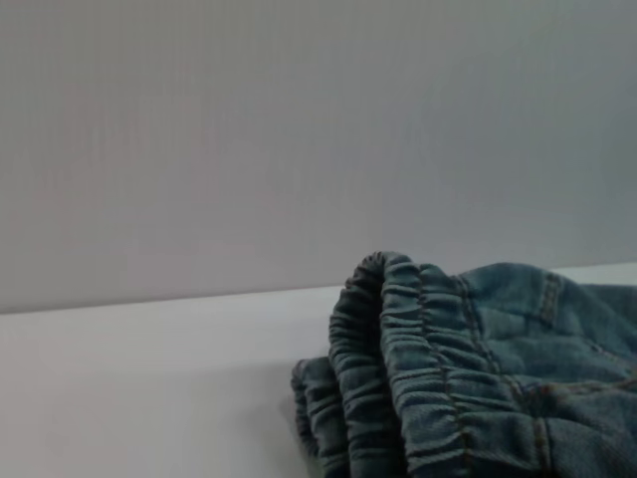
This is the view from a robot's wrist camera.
the surface at (252,27) distance from lens = 306 mm.
distance from camera to the surface at (209,328) = 354 mm.
nearer to lens (the surface at (498,52) / the surface at (494,229)) = The surface at (498,52).
the surface at (502,150) depth estimate = 391 mm.
